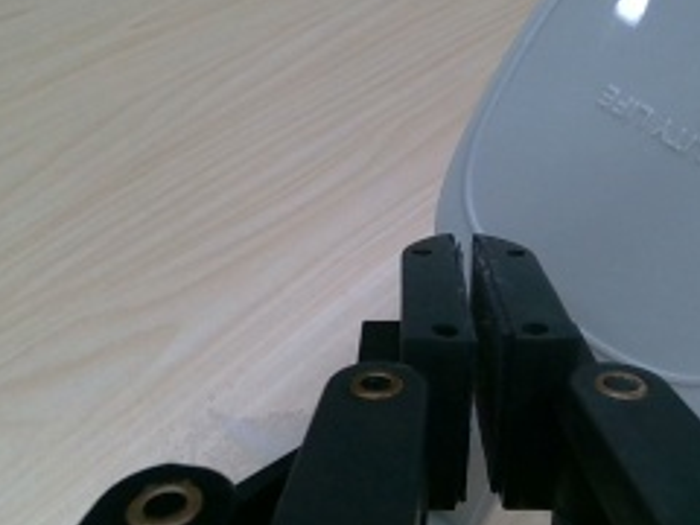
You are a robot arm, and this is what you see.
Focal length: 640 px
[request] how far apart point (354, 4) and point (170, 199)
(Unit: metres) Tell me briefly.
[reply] It comes to 0.175 m.
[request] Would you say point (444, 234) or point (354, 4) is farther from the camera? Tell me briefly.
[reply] The more distant is point (354, 4).
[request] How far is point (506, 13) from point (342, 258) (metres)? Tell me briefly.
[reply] Estimated: 0.203 m.
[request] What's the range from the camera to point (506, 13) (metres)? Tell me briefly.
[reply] I'd estimate 0.374 m.
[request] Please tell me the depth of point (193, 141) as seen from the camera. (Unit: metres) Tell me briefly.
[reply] Depth: 0.319 m.
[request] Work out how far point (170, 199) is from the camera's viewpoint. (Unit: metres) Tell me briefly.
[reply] Maybe 0.296 m.
